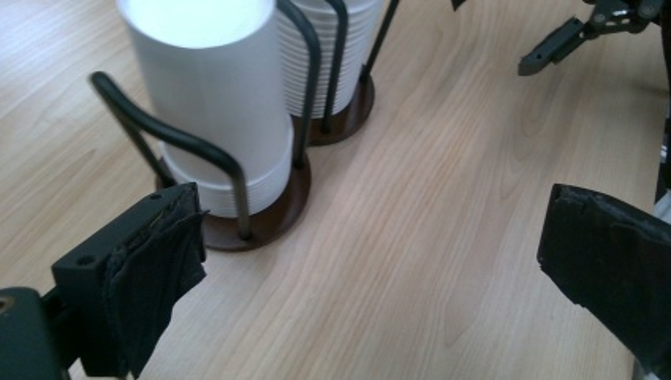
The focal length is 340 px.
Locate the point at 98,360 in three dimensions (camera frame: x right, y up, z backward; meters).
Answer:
(-0.042, -0.030, -0.061)

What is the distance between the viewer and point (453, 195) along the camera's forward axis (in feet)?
0.909

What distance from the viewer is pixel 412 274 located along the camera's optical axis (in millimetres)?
245

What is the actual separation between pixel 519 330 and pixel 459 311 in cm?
4.6

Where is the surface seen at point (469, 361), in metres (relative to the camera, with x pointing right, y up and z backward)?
(0.089, -0.114, -0.227)

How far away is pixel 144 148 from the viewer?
18.1 cm

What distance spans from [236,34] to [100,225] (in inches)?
7.07

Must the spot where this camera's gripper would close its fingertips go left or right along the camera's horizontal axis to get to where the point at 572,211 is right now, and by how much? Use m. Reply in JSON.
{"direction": "right", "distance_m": 0.046}

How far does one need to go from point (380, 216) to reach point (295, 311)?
92mm

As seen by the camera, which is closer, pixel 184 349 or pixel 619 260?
pixel 619 260

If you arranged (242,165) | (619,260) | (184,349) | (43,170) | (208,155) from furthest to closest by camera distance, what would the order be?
(43,170), (184,349), (242,165), (208,155), (619,260)

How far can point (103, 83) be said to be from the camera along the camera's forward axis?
11.9cm

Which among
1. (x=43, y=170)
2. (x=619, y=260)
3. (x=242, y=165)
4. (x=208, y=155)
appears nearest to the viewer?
(x=619, y=260)

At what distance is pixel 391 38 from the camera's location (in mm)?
340

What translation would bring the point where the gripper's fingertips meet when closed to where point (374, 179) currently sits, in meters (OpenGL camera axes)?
(0.021, 0.010, -0.160)

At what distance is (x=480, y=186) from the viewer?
11.22 inches

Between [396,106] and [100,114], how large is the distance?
0.779 feet

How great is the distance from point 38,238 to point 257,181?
15.1 centimetres

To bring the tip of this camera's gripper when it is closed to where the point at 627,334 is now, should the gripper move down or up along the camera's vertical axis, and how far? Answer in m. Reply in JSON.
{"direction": "down", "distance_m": 0.029}

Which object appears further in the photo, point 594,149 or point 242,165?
point 594,149

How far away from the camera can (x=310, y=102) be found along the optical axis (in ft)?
0.620

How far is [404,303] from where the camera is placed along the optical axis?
236 mm

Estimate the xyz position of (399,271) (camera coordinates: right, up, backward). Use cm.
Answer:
(4.6, -5.8, -24.5)

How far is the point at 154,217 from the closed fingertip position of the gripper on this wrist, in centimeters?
6.2

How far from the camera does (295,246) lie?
240 mm

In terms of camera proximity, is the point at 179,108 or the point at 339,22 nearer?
the point at 179,108

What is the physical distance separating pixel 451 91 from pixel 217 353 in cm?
28.9
